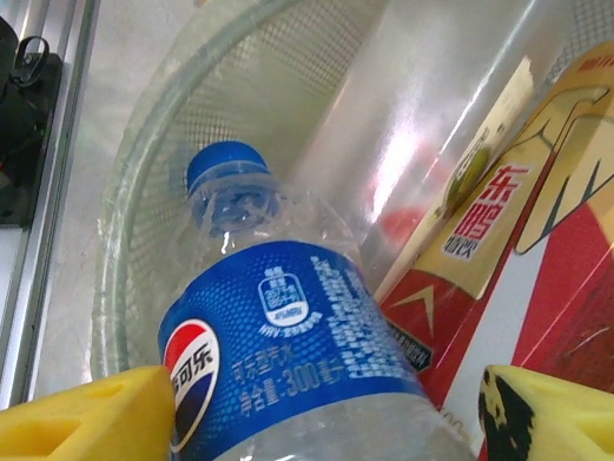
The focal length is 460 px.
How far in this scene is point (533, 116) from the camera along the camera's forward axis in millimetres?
166

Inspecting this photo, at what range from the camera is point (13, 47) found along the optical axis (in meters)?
0.381

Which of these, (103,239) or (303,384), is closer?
(303,384)

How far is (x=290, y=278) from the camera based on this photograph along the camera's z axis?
9.6cm

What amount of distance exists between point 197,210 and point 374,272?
67 mm

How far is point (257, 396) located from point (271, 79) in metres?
0.133

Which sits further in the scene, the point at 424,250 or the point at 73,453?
the point at 424,250

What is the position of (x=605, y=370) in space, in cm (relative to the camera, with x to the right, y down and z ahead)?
(8.7, 4.1, 13.3)

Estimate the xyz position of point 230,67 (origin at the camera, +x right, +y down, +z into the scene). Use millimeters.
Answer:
(-28, -59, 166)

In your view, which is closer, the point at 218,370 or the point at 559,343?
the point at 218,370

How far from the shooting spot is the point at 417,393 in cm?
8.5

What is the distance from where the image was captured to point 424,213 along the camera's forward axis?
15.7 cm

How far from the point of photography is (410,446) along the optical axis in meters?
0.074

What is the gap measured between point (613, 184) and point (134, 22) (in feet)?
1.758

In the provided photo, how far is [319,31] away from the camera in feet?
0.600

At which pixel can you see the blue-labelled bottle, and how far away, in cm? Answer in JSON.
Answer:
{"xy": [290, 333], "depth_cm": 8.7}

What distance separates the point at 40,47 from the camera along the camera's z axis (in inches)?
19.58

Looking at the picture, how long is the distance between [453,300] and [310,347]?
0.236 feet
